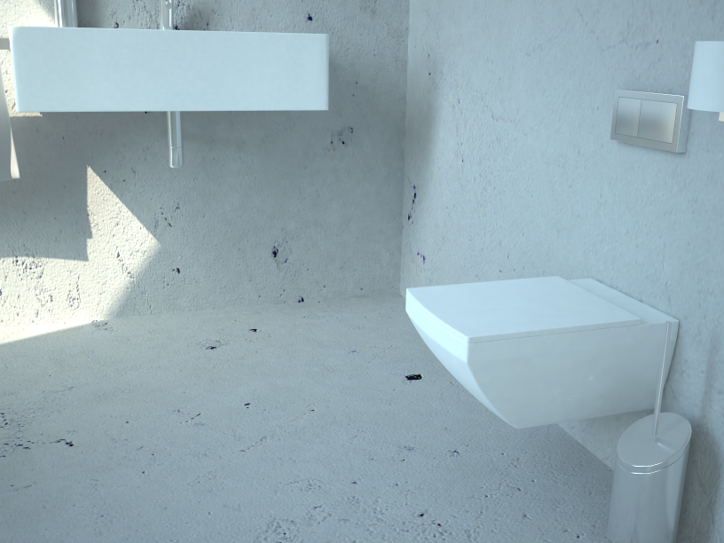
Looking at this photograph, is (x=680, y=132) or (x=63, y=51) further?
(x=63, y=51)

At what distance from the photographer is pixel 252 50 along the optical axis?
2.07 m

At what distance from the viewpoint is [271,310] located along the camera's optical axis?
265cm

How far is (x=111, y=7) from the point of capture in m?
2.30

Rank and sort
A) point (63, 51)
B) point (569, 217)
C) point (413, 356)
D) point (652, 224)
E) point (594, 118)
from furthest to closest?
1. point (413, 356)
2. point (63, 51)
3. point (569, 217)
4. point (594, 118)
5. point (652, 224)

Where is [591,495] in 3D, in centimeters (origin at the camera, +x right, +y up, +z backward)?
(46, -45, -159)

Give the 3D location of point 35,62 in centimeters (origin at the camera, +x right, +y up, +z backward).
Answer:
(-79, 51, -192)

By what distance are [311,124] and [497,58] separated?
75 cm

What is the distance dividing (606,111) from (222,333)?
1.35 m

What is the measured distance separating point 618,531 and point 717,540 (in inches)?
6.8

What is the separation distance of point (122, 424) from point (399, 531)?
2.45 feet

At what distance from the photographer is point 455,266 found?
238 cm

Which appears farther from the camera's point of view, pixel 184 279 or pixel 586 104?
pixel 184 279

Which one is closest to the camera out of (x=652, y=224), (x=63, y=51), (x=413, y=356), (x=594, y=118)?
(x=652, y=224)

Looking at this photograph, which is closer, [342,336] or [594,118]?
[594,118]

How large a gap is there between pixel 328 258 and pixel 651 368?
144 cm

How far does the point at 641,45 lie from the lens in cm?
150

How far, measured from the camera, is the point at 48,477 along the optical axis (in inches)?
63.8

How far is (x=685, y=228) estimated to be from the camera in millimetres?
1420

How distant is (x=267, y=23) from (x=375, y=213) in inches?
28.6

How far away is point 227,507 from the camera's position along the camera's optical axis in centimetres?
153

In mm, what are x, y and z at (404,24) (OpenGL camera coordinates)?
(139, 815, -2584)

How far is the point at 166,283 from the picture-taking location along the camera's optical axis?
257 centimetres
